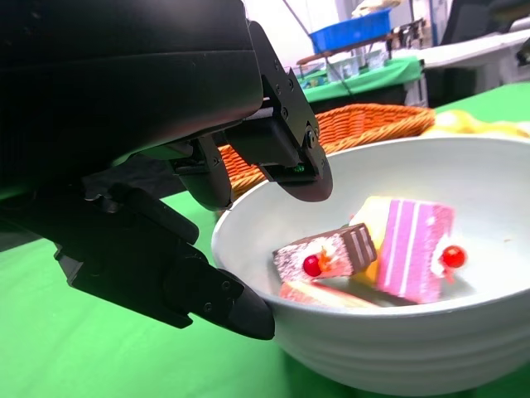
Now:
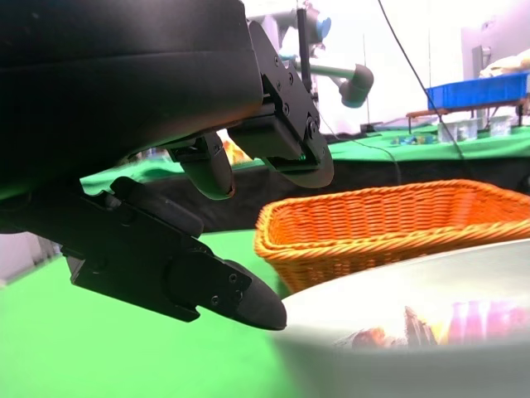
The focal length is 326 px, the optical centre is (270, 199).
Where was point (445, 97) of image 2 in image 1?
[327, 39]
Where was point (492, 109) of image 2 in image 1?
[367, 47]
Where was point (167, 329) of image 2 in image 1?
hidden
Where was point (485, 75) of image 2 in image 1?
[356, 15]
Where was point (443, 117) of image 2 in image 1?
[329, 58]
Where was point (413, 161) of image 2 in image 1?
[311, 102]
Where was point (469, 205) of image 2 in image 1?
[361, 124]
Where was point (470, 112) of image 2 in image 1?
[350, 51]
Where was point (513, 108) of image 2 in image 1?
[383, 43]
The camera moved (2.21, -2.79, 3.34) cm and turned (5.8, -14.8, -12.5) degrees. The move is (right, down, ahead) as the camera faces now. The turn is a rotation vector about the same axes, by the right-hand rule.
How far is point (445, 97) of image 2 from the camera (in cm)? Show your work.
In image 1: (327, 39)
Lens distortion: small
Corrected for the turn = (327, 39) rotated by (-5.8, 14.8, 12.5) degrees = (448, 91)
Shift in y = 91 − 97 = -6 px, too small to triangulate
Estimated depth ≈ 97.4 cm
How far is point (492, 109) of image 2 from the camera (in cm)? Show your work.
In image 1: (367, 47)
Lens distortion: small
Corrected for the turn = (367, 47) rotated by (-5.8, 14.8, 12.5) degrees = (494, 104)
Shift in y = 104 − 109 = -5 px, too small to triangulate
Estimated depth ≈ 94.5 cm
